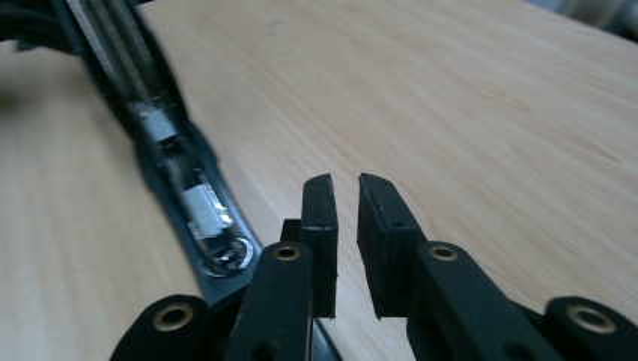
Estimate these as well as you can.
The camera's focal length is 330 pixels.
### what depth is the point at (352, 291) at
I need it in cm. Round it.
approx. 19 cm

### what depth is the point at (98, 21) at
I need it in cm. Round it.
approx. 19 cm

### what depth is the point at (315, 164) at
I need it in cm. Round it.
approx. 25 cm

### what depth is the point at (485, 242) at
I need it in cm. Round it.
approx. 20 cm

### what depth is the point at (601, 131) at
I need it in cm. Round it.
approx. 26 cm

